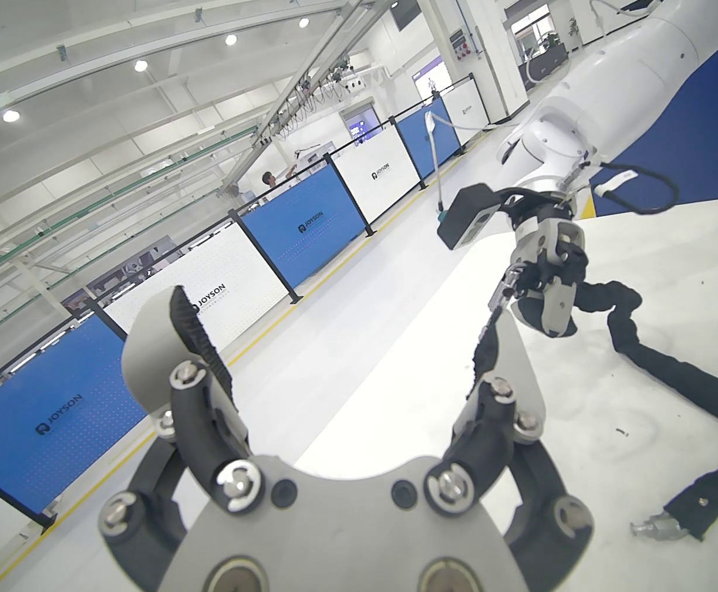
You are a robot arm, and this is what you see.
Seen from the camera, the surface at x=229, y=81 lies at a depth of 15.7 ft.
Comparing how far the surface at x=181, y=92 and the surface at x=508, y=514 are from the camera, the farther is the surface at x=181, y=92.
The distance from the camera to the surface at x=429, y=192 comes out to 13.9 ft.
In terms of distance to the camera, between the surface at x=417, y=237 and the surface at x=489, y=7 the larger belongs to the surface at x=489, y=7.
The estimated distance from the surface at x=489, y=7 to the surface at x=417, y=237 is 15.0 ft.
The z-distance from the camera to the surface at x=77, y=209 is 14.8 ft.
